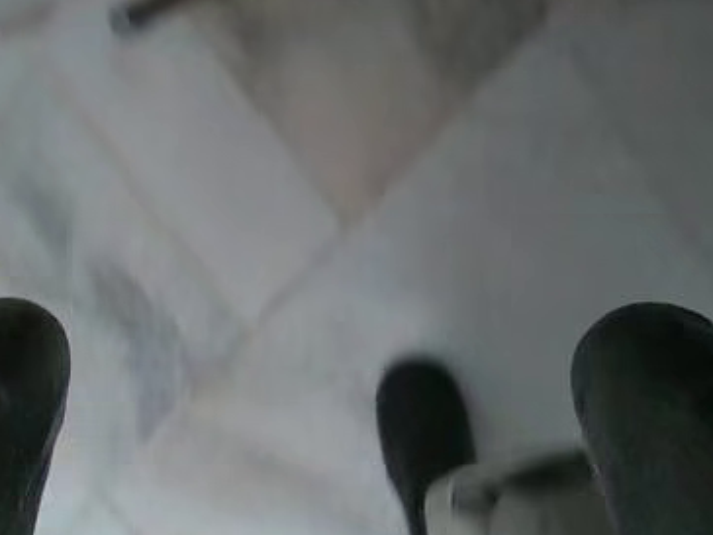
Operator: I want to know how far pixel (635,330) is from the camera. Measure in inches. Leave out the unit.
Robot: 3.9
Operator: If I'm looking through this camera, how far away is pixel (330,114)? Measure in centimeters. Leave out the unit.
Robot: 65.6
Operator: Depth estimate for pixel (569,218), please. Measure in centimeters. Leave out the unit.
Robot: 65.1
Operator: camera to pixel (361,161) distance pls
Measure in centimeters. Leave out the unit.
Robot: 65.4
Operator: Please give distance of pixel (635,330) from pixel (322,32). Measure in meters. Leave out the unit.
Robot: 0.599
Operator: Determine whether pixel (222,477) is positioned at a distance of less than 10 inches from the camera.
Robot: No
